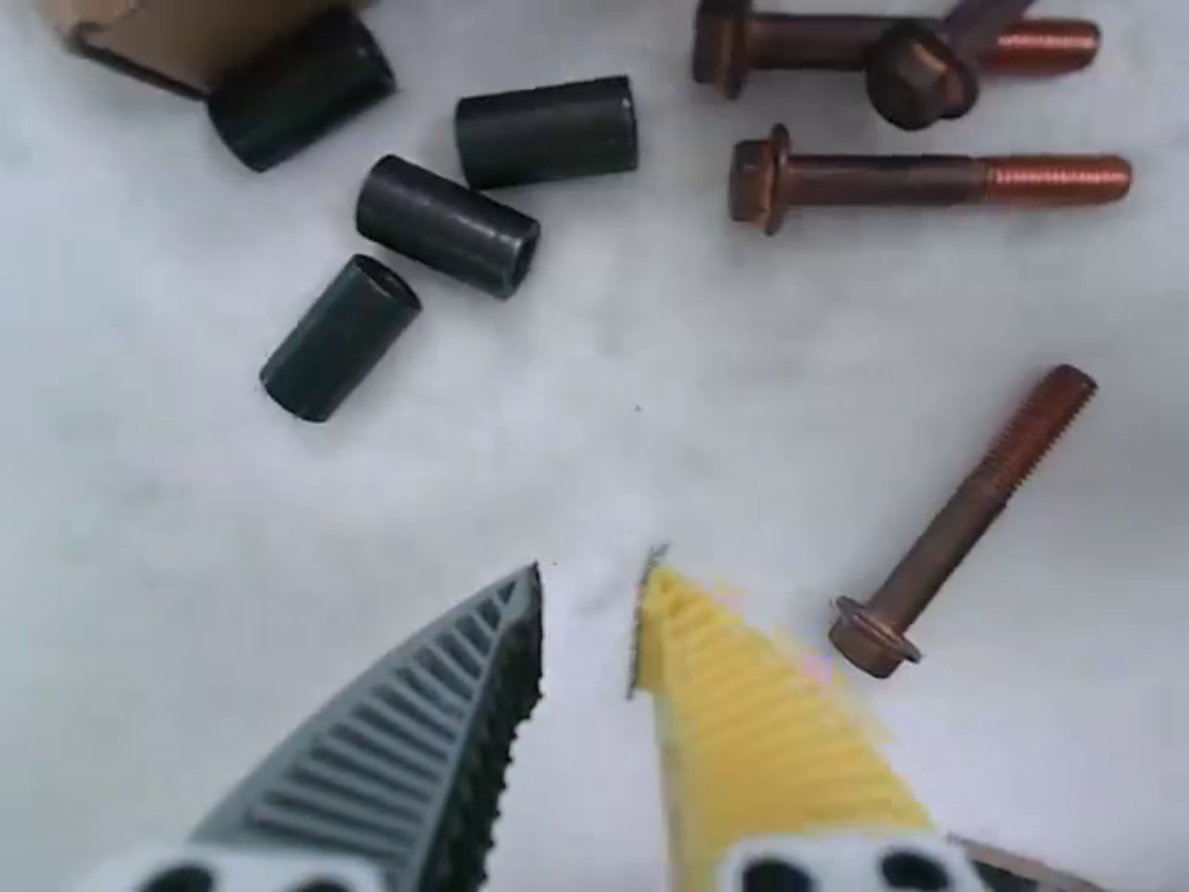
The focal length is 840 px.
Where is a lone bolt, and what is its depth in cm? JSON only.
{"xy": [957, 519], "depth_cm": 17.3}
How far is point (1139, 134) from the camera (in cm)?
16.1
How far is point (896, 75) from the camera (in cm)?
14.5
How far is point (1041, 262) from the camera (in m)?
0.167
